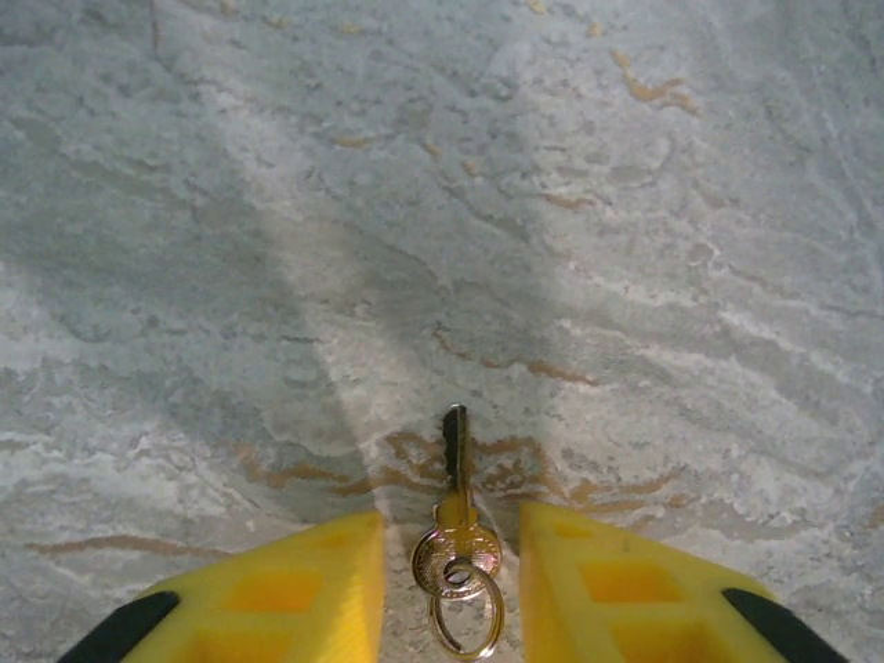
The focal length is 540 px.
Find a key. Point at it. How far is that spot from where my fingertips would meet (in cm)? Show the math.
Where the fingertips would meet: at (449, 536), depth: about 9.3 cm
Key: at (459, 539), depth: about 9.0 cm
Forward = object depth - fingertip depth = 9.0 - 9.3 = -0.3 cm
Right of the fingertips: about 0.2 cm
Down from the fingertips: about -0.1 cm
Total distance = sqrt(forward^2 + right^2 + down^2) = sqrt((-0.3)^2 + 0.2^2 + (-0.1)^2) = 0.4 cm
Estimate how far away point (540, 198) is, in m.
0.086
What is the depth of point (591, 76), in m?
0.083
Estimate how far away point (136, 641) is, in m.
0.056
